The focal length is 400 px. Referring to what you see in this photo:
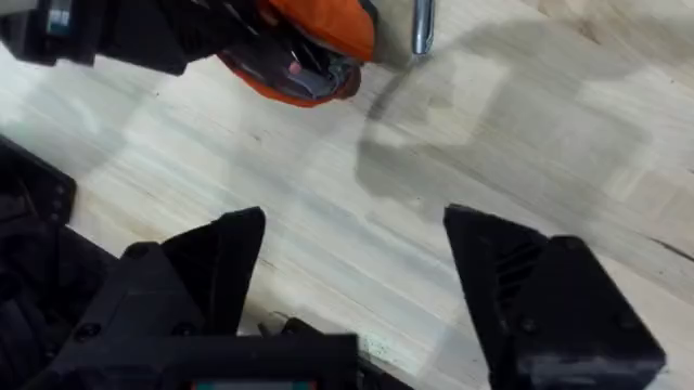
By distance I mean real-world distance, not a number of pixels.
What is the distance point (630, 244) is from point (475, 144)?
157 millimetres

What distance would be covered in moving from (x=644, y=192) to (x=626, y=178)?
0.062ft

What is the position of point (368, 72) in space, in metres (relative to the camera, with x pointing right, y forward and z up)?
(0.014, 0.345, 0.102)

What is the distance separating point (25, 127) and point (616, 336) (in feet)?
1.92

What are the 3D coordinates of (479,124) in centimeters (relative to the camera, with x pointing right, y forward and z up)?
(10.8, 33.6, 5.5)

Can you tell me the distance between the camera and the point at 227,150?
405mm

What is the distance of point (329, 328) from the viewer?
450mm

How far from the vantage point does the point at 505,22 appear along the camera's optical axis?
1.006 feet

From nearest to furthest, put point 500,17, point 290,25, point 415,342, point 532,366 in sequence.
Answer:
1. point 532,366
2. point 290,25
3. point 500,17
4. point 415,342

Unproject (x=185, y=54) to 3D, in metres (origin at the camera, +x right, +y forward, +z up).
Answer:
(-0.090, 0.214, 0.073)

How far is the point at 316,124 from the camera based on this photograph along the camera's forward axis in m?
0.37

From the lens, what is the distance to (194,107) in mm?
398

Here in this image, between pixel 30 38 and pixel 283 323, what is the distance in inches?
14.96

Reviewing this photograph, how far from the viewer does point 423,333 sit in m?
0.42

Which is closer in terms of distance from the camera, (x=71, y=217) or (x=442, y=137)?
(x=442, y=137)

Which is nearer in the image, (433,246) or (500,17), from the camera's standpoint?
(500,17)

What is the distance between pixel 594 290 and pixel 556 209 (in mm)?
257

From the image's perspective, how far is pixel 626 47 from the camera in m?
0.29

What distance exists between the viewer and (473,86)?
327mm

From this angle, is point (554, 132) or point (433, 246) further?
point (433, 246)

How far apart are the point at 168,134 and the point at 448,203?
0.29m

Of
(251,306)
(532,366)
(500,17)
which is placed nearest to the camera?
(532,366)

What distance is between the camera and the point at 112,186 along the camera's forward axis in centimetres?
45.9
